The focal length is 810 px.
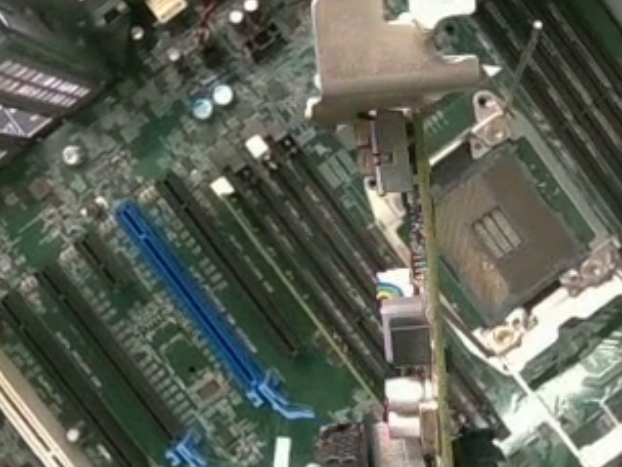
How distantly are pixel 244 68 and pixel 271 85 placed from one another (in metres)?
0.01

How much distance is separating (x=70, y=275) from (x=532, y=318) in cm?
19.0

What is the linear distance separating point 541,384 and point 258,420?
4.67 inches

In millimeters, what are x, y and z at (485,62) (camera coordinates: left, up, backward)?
(-72, 70, -325)

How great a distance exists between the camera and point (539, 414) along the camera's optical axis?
33.3 centimetres

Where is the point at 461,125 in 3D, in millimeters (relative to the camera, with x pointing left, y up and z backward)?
(-62, 44, -327)

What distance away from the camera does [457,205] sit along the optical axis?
1.075 feet

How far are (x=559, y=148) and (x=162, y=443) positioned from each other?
20.4 centimetres

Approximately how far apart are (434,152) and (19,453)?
21.2 centimetres

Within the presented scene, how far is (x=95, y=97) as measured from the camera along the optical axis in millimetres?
333

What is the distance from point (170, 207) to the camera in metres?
0.33

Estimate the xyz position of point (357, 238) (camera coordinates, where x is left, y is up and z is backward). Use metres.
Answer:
(-0.019, -0.002, -0.329)

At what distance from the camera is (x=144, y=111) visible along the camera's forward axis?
332 millimetres

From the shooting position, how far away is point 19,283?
33.8 cm

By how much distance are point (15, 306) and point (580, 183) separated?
23.7 cm

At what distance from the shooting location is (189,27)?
323mm

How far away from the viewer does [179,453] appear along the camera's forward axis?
329 mm

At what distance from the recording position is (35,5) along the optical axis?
26.3cm
